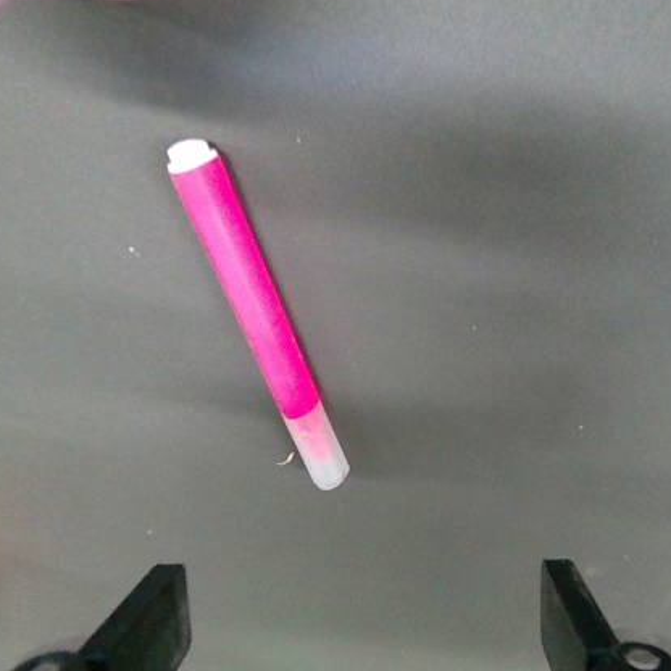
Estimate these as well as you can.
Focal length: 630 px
- The pink marker at column 199, row 175 — left of the gripper or not? Yes or no?
- yes
- How far forward until the jaws are level with the pink marker at column 199, row 175? Answer in a sentence.
- Projected onto the approach axis, the distance from the fingertips to the pink marker at column 199, row 175 comes to 2.5 cm.
- which way in the cam pic up or down so the jaws face the pink marker at column 199, row 175
Answer in a sentence.
- In the wrist camera frame, the gripper points at the pink marker at column 199, row 175 by going up.
